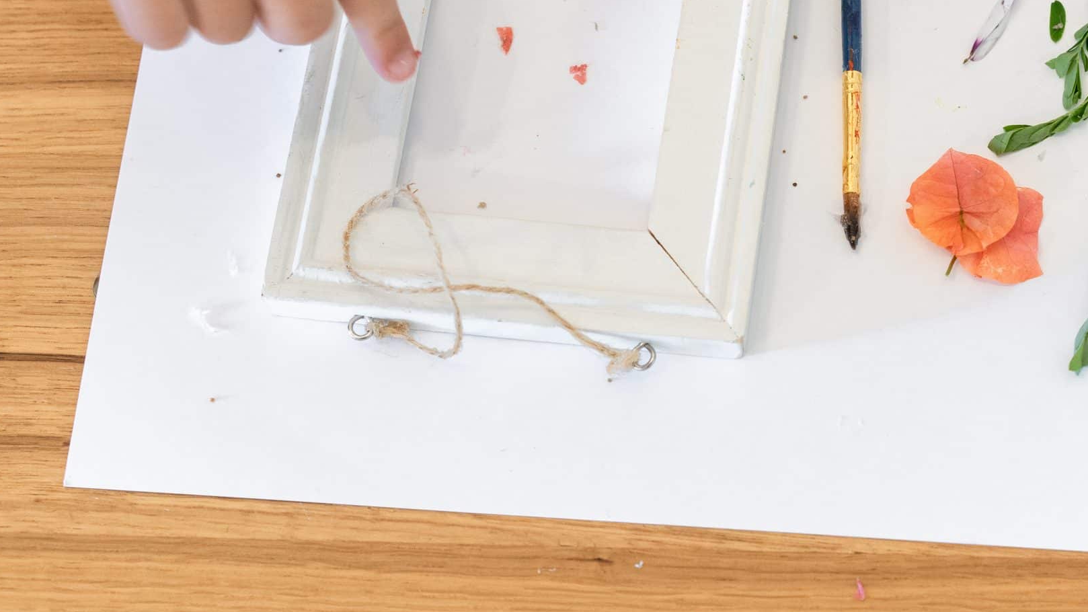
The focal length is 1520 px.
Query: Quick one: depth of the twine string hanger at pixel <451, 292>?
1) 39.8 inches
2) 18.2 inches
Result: 2)
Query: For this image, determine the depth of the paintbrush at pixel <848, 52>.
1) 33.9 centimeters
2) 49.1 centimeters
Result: 2)
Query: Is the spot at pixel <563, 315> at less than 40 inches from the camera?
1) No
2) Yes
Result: 2)
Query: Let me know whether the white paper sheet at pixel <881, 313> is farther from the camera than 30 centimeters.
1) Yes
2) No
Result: 1)
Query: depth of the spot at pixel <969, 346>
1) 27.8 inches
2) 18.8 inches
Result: 2)
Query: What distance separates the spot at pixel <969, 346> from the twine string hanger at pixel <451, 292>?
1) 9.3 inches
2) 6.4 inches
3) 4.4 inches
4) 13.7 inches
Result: 2)
